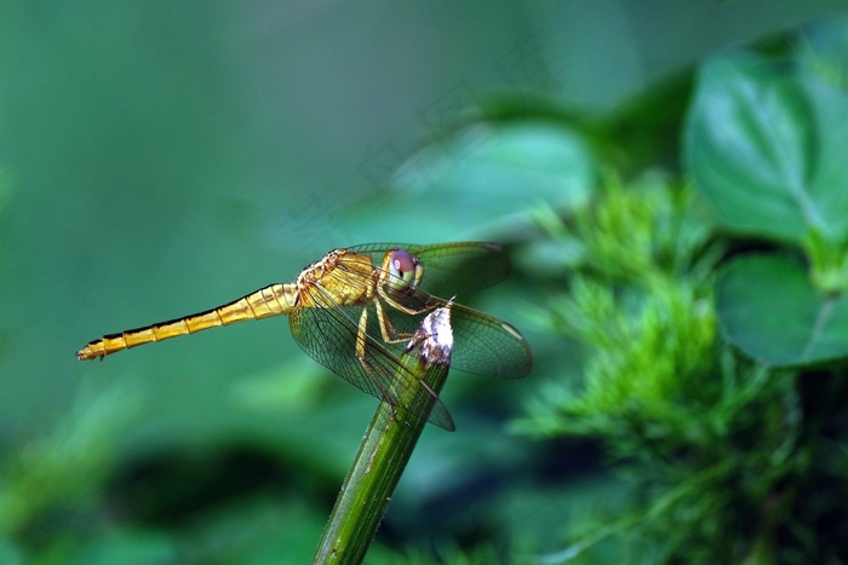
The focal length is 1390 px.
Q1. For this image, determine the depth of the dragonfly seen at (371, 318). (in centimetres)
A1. Around 15.8 centimetres.

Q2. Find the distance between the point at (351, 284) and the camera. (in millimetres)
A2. Around 162 millimetres.

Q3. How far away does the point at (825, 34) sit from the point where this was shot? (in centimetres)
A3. Around 16.2 centimetres.

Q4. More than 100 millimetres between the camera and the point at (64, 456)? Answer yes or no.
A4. Yes.

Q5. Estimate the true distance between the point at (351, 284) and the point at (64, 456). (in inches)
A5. Around 1.7 inches.

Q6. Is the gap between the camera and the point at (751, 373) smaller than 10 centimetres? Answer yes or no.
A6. No.

